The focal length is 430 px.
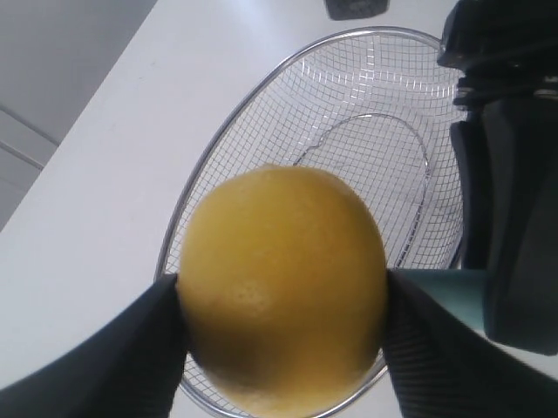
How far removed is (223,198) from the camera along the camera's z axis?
10.9cm

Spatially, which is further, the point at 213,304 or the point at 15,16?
the point at 15,16

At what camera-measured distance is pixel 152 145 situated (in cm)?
52.2

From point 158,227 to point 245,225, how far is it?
369 millimetres

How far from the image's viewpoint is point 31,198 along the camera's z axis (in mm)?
578

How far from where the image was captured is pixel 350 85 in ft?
1.27

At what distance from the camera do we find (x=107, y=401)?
0.226 feet

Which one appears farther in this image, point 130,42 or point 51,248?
point 130,42

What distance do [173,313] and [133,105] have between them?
0.53m

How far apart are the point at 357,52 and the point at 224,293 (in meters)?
0.31

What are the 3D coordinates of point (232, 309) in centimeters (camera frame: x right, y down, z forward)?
(-1.0, 2.7, 9.7)

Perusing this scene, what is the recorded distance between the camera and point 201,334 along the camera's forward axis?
0.335ft

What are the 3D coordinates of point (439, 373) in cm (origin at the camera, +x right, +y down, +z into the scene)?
(3.0, 3.4, 8.1)

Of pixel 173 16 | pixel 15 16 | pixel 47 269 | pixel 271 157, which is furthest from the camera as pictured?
pixel 15 16

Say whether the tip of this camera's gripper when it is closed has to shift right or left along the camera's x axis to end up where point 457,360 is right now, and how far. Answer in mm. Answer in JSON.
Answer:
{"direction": "right", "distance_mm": 30}

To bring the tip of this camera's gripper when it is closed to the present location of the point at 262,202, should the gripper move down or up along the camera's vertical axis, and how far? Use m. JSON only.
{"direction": "up", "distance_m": 0.029}

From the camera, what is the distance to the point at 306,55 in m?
0.37

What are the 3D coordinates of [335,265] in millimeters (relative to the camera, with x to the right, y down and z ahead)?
(13, 17, 99)

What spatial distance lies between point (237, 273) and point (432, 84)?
0.30 m

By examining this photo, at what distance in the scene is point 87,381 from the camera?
68 millimetres

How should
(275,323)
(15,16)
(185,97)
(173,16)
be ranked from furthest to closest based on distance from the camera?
(15,16)
(173,16)
(185,97)
(275,323)

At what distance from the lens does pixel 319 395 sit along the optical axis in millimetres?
99

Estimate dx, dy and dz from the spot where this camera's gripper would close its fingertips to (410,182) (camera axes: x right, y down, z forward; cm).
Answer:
(10.5, -3.8, 22.6)

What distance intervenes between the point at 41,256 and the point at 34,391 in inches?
19.78

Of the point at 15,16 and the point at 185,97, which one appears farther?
the point at 15,16

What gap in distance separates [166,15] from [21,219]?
365 mm

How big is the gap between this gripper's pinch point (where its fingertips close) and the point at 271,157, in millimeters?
291
